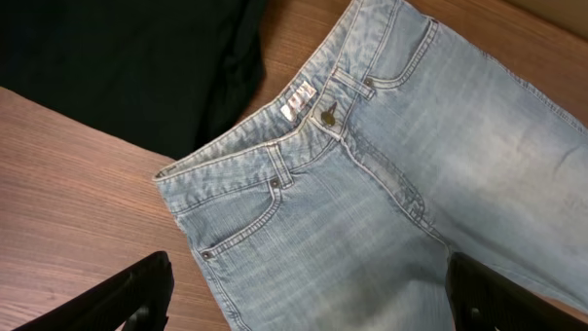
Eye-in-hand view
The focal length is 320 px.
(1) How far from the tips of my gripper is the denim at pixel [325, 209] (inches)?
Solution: 9.6
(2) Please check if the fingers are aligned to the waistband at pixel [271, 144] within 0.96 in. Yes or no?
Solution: No
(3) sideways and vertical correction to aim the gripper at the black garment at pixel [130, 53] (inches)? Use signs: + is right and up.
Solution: (-6.7, 1.2)
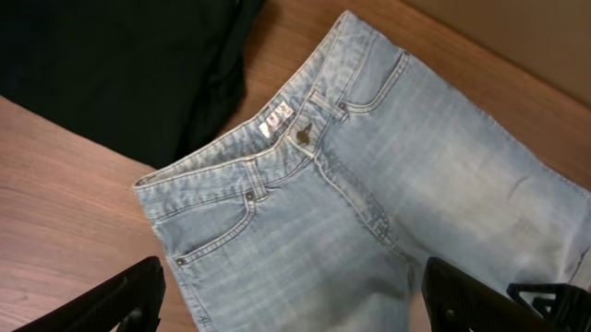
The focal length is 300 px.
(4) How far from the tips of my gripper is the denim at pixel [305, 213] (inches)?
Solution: 9.6
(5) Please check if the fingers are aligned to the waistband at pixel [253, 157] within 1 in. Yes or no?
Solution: No
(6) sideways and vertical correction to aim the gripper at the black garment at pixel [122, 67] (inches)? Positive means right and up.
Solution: (-6.7, 1.2)
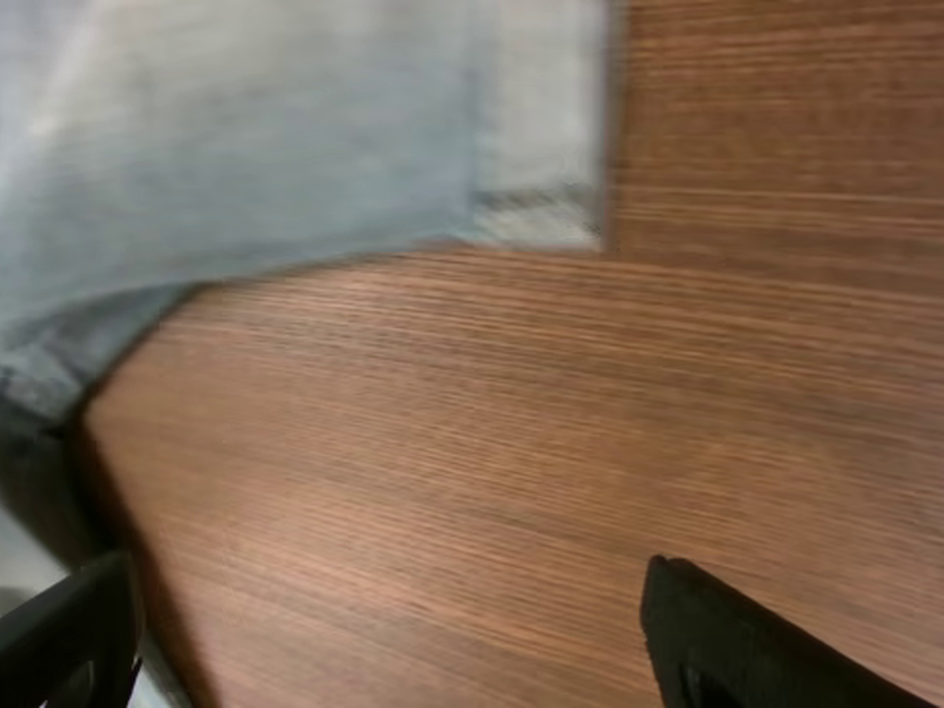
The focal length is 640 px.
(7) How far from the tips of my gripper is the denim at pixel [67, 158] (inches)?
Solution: 10.9
